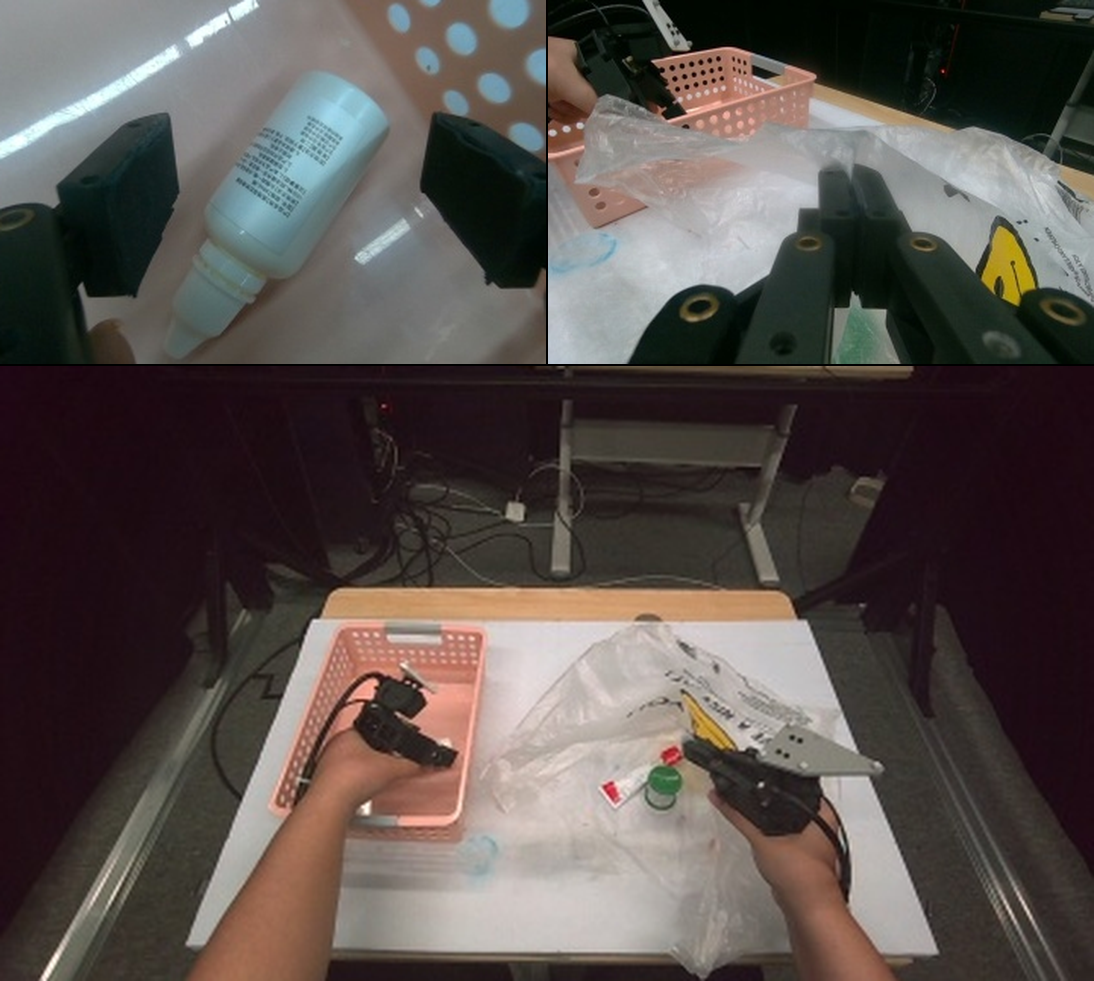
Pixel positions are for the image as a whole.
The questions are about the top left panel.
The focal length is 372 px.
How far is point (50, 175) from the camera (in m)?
0.114
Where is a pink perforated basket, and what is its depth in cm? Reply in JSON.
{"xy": [517, 40], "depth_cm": 8.2}
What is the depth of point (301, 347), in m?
0.122
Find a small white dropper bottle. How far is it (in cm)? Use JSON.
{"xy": [295, 178], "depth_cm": 9.2}
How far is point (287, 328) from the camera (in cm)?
12.2
